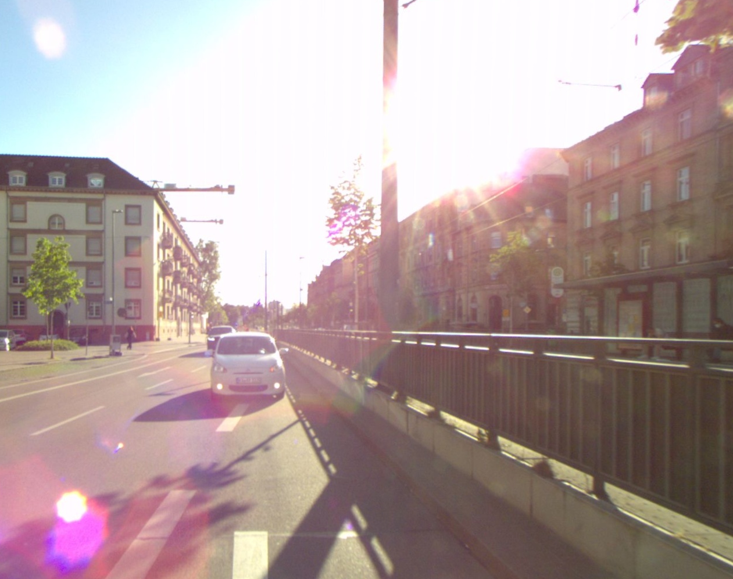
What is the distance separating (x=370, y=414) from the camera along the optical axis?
9.05 meters

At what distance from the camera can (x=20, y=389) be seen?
14093mm

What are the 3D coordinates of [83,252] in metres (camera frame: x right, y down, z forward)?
(-27.91, -3.95, 47.52)

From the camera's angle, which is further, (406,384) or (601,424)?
(406,384)

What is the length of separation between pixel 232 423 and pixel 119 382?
30.1 ft

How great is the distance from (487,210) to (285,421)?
192ft

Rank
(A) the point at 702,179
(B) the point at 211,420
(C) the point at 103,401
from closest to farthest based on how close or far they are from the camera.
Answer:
(B) the point at 211,420 < (C) the point at 103,401 < (A) the point at 702,179

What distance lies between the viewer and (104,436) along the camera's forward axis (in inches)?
301

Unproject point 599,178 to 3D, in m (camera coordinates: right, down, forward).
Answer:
(16.36, -8.14, 46.76)

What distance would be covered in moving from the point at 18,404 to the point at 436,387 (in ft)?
33.6

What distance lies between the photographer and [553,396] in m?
4.10

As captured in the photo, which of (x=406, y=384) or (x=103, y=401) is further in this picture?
(x=103, y=401)

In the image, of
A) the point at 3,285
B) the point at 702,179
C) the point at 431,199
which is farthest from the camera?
the point at 431,199

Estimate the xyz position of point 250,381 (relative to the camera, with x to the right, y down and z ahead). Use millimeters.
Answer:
(-2663, 2052, 11527)

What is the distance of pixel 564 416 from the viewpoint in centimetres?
399

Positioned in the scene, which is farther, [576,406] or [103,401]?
[103,401]

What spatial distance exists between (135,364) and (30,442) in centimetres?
1788

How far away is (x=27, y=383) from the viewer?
52.0ft

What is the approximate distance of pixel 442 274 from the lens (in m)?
75.9

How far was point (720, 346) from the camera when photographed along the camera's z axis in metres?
17.6

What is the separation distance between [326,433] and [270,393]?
3.88 meters

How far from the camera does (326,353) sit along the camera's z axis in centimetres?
1583

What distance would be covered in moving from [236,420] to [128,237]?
46.3m
